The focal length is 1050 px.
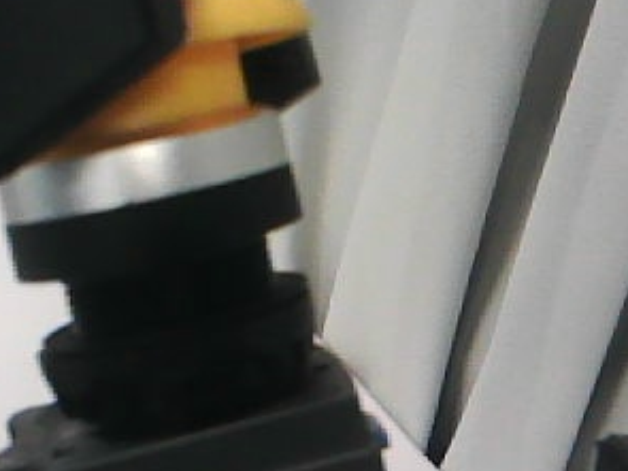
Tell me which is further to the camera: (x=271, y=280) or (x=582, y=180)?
(x=582, y=180)

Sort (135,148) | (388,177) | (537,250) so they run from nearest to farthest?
(135,148) < (537,250) < (388,177)

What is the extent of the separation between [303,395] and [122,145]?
2.8cm

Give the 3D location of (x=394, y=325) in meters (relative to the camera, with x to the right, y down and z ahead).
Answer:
(0.053, 0.058, 0.683)

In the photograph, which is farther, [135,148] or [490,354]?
[490,354]

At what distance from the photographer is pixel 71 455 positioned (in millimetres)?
96

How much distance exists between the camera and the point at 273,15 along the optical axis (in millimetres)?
103

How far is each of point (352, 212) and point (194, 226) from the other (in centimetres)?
63.1

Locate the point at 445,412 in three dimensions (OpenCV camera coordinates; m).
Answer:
(0.086, 0.116, 0.686)

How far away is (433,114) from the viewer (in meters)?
0.601

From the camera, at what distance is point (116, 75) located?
3.26 inches

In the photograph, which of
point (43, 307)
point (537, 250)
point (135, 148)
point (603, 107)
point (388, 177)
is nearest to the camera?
point (135, 148)

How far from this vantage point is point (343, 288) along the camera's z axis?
73.2cm

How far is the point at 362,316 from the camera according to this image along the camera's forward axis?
28.20 inches

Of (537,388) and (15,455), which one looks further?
(537,388)

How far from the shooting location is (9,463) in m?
0.101

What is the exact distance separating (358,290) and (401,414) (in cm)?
8.8

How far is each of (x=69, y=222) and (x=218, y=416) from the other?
0.073ft

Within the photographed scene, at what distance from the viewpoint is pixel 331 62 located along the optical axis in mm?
712

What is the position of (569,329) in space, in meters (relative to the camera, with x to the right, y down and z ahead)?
(0.131, 0.048, 0.542)

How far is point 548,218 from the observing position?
0.536 meters

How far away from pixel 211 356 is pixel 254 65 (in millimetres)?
31

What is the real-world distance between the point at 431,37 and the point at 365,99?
0.113m
